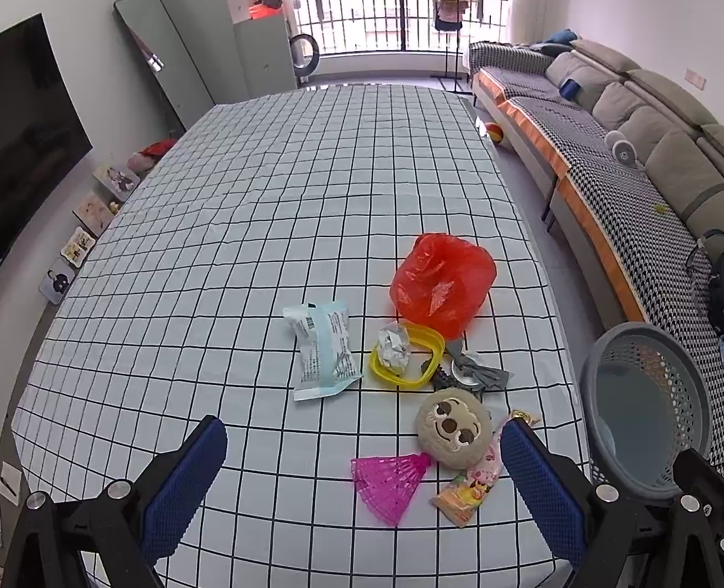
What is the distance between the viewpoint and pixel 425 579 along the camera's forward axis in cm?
22.0

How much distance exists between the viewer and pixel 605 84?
148.9cm

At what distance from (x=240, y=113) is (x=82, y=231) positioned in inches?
36.51

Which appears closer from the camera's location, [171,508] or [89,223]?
[171,508]

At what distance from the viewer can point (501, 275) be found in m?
0.429

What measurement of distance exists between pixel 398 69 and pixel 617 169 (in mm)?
2900

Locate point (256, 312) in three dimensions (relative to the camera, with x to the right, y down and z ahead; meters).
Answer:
(-0.134, 0.022, 0.419)

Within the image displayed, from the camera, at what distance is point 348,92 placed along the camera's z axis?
90.5 centimetres

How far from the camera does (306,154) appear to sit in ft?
2.168

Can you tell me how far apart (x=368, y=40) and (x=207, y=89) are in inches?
84.95

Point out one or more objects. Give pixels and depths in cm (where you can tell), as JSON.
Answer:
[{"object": "grey scrap", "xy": [476, 371], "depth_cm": 33.3}, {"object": "pink shuttlecock", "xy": [392, 480], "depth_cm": 25.4}, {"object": "red plastic bag", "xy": [442, 282], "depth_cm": 35.0}, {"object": "yellow ring", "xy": [407, 355]}, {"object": "pale blue-white wrapper", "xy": [323, 349], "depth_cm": 33.8}, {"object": "checked counter", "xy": [253, 230], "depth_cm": 52.0}]

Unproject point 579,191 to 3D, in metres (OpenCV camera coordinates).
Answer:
(0.843, -0.420, 1.100)

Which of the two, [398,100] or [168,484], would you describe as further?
[398,100]

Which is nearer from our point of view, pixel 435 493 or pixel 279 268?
pixel 435 493

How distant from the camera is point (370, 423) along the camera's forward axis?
0.323 m

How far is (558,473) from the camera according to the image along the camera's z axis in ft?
0.234

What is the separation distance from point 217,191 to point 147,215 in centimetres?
16.6

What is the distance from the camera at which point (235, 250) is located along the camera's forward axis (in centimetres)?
49.3
